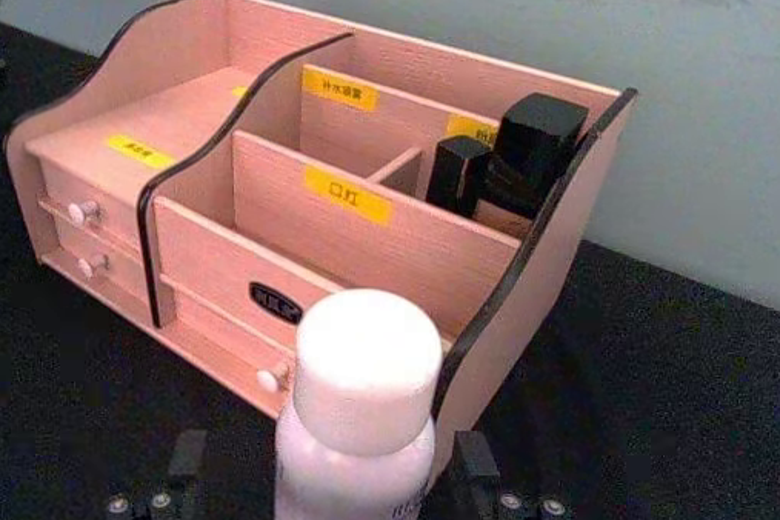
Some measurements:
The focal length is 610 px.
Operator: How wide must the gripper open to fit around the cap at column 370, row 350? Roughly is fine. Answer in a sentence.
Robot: The real width of the cap at column 370, row 350 is roughly 0.03 m.
